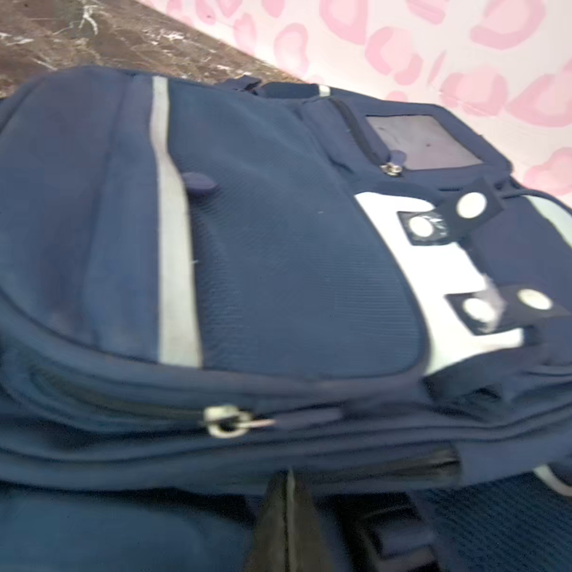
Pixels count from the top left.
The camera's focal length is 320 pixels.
<question>On which side, left or right, of the fingers is the bag at (169, 289)?</question>
<answer>Left.</answer>
<question>How close are the fingertips to the zipper at (391, 169), distance-wise?</question>
<answer>18.4 cm.</answer>
<question>Ignoring left-right and up-down, how far ahead of the fingers along the gripper's axis is the bag at (169, 289)?</question>
<answer>2.0 cm.</answer>
<question>in gripper frame, up/down to the bag at (169, 289)?</question>
<answer>4.6 cm up.</answer>
